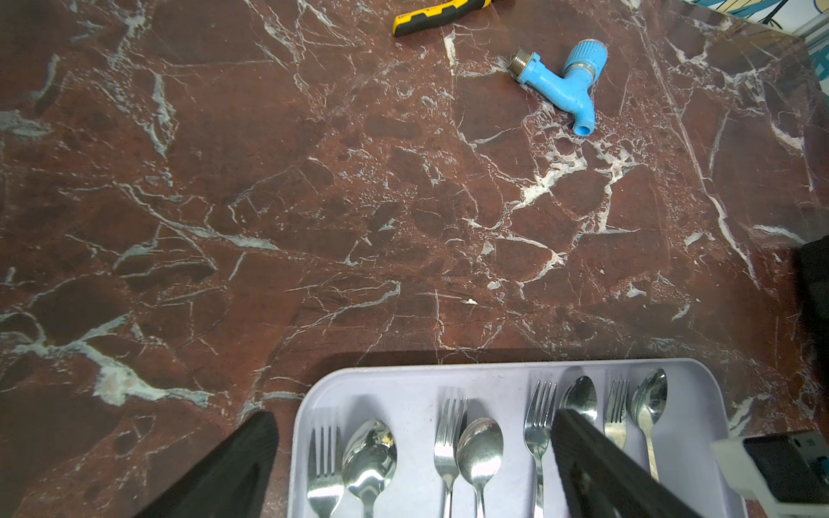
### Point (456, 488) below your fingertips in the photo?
yes

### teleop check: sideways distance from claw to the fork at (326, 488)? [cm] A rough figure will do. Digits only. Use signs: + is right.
-6

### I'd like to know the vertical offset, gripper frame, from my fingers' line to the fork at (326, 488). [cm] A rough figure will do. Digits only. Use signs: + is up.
-13

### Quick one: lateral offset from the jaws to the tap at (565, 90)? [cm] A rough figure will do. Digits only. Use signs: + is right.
16

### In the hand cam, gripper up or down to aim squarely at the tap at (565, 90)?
up

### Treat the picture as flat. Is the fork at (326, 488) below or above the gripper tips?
below

